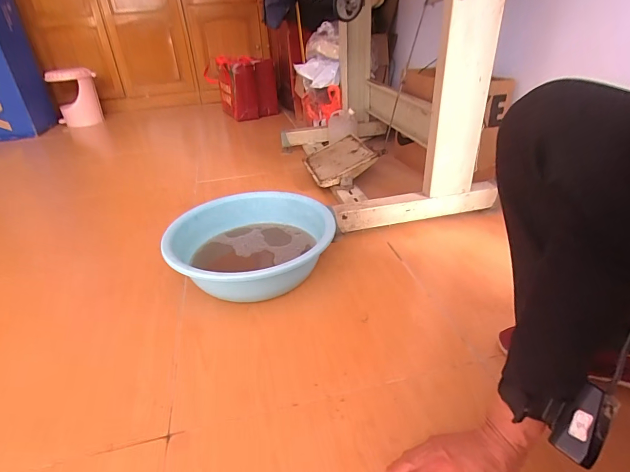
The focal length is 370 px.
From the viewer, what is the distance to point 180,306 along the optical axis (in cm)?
75.0

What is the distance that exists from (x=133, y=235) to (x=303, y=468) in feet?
2.65

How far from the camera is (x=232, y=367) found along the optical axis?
2.054ft

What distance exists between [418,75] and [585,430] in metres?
1.06

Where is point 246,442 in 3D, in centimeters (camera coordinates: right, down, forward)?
(-9.6, 28.8, 51.6)

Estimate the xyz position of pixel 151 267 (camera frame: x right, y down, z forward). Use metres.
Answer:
(-0.387, 0.075, 0.876)

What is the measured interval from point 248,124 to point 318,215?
137.0cm

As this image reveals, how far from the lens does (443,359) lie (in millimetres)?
618

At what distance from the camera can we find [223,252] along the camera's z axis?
2.804ft

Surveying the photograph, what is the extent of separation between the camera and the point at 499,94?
3.321ft

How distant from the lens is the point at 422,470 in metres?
0.37

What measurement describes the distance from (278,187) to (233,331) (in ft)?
2.47

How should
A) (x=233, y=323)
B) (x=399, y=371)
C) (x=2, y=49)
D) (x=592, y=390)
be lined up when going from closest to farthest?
(x=592, y=390) < (x=399, y=371) < (x=233, y=323) < (x=2, y=49)

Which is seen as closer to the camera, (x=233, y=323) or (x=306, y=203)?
(x=233, y=323)

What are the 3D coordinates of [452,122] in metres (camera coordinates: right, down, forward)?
(0.315, -0.260, 0.846)

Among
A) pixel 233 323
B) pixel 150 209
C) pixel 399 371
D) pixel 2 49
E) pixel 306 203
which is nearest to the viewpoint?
pixel 399 371

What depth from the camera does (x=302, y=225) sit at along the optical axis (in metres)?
0.91

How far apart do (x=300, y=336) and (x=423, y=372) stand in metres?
0.22

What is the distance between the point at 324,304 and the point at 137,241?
1.915ft

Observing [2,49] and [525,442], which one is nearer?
[525,442]

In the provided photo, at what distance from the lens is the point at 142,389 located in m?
0.61

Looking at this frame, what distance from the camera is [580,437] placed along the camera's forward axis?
0.34 metres
